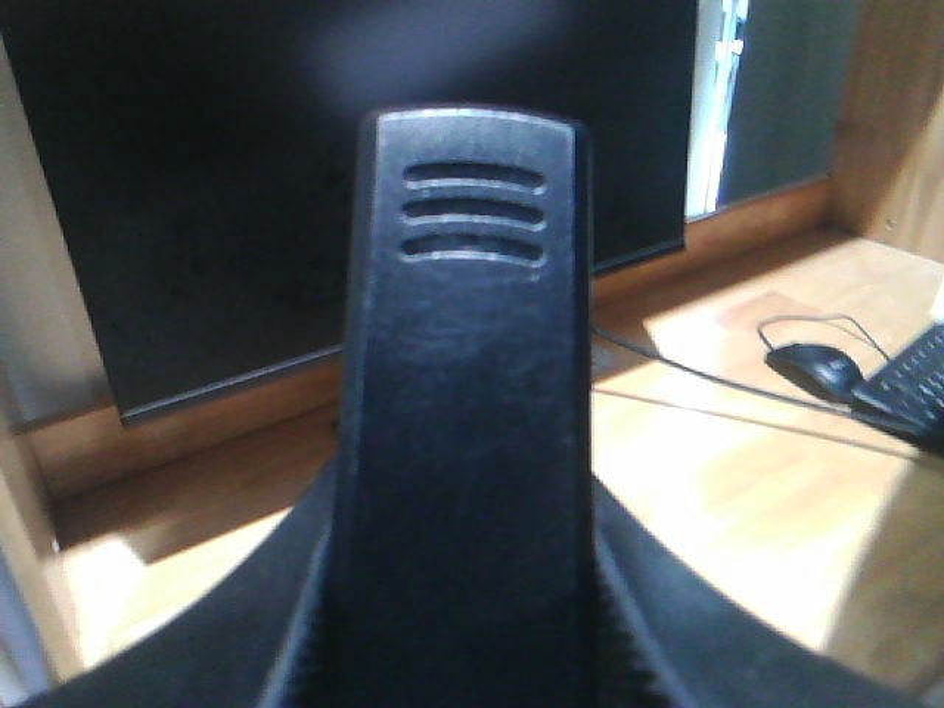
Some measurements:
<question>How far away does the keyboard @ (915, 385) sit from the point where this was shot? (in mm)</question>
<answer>It's roughly 737 millimeters from the lens.</answer>
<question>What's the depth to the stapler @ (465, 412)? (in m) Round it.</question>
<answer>It's about 0.09 meters away.</answer>
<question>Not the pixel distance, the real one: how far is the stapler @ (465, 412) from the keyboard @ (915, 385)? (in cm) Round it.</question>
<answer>About 79 centimeters apart.</answer>
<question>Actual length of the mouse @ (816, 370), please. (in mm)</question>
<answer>102 millimeters, roughly.</answer>
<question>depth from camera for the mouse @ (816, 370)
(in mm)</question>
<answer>About 781 millimeters.</answer>
